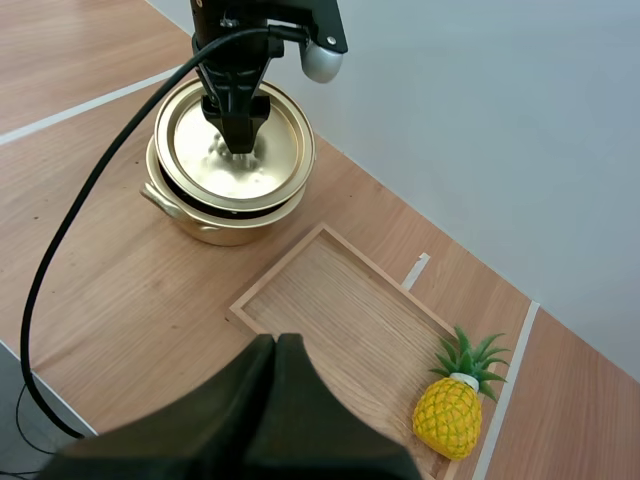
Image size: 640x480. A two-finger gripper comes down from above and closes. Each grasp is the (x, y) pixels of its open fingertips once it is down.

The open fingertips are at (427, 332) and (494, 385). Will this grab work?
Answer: Yes

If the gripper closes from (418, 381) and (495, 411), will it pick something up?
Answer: Yes

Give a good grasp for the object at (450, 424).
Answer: [[424, 370], [496, 418]]

